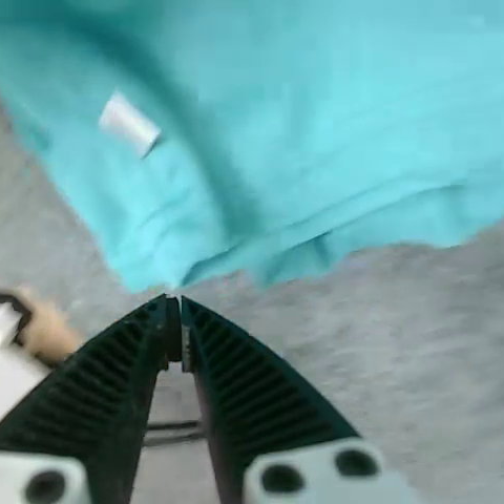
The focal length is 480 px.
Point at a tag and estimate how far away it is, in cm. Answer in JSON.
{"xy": [129, 125], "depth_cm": 15.5}
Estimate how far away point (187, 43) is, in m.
0.137
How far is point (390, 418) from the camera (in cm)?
21.9
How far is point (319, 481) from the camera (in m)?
0.073
